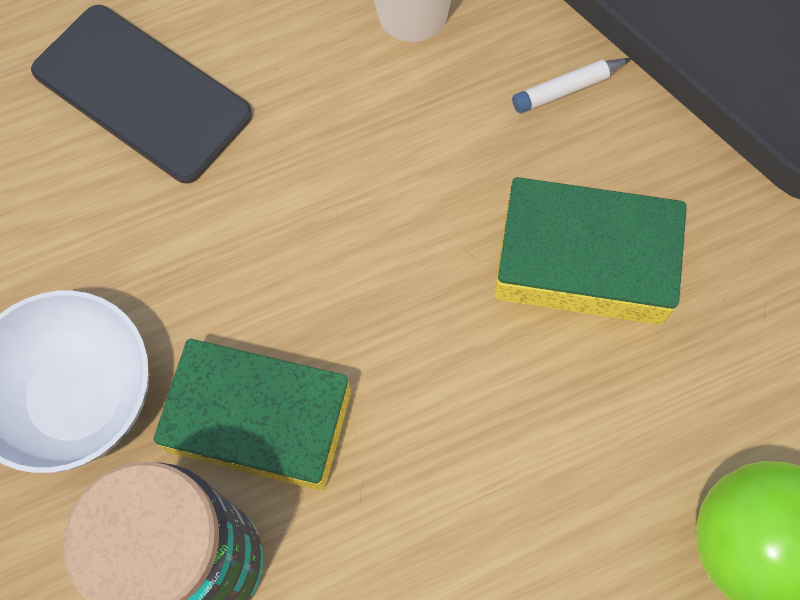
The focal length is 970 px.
Q: Give an estimate of the distance between the jar seen at (160,538) and the phone seen at (142,93). Tell me briefly.
A: Around 13.5 inches.
Q: What is the distance between the sponge seen at (592,251) and the spot at pixel (122,347), measured point to point? Tell me briefly.
A: 11.5 inches or so.
Q: Camera distance of the sponge seen at (592,251)? Tell me briefly.
A: Estimated at 23.1 inches.
Q: depth of the spot at pixel (67,48)
Tell me briefly.
A: Roughly 26.7 inches.
